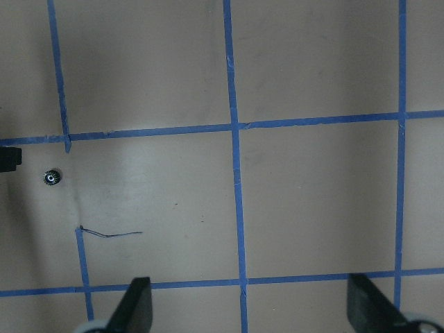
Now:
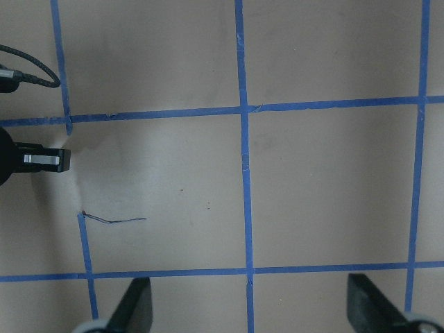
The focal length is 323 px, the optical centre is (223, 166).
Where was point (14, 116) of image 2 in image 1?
[14, 135]
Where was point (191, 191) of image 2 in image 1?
[186, 205]
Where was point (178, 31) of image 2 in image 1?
[172, 54]
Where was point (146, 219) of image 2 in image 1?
[141, 233]
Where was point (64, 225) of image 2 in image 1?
[62, 239]
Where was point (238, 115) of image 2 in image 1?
[230, 132]
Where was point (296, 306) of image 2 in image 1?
[289, 315]
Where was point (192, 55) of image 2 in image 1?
[185, 76]
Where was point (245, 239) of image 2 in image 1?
[238, 251]
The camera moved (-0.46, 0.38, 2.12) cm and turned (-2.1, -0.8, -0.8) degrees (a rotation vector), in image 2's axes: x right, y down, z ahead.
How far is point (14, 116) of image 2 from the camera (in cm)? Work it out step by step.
Same point in image 1: (14, 135)
Lens distortion: small
Without the rotation = (14, 135) rotated by (2.1, 0.8, 0.8) degrees = (20, 120)
Disparity in x = 20 - 14 = 6 px, too small to triangulate
Depth ≈ 45.3 cm
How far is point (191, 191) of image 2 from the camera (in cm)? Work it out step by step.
Same point in image 1: (186, 205)
Lens distortion: small
Without the rotation = (186, 205) rotated by (2.1, 0.8, 0.8) degrees = (190, 193)
Disparity in y = 193 - 191 = 2 px, too small to triangulate
Depth ≈ 46.6 cm
